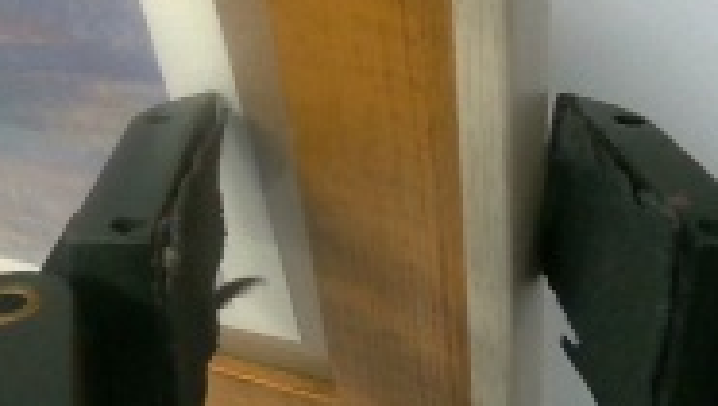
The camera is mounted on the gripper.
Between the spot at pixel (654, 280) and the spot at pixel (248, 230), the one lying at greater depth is the spot at pixel (248, 230).
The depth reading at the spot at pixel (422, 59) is 7.9 centimetres.
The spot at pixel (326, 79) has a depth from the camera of 8.4 centimetres.
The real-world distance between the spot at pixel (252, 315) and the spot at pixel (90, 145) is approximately 4.0 centimetres.
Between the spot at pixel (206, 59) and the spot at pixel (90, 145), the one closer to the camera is the spot at pixel (206, 59).
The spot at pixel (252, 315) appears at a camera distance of 11.4 centimetres.
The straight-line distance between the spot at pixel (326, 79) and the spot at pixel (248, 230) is 2.6 centimetres.
